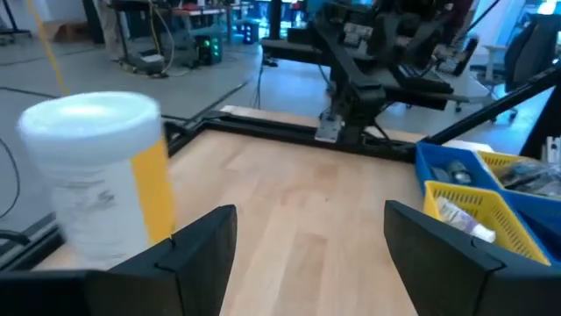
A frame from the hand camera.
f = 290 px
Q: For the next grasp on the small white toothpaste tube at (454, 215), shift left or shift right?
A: right
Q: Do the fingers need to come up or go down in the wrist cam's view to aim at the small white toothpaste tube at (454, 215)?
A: down
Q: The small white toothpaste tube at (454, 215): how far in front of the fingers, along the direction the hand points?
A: 10.7 in
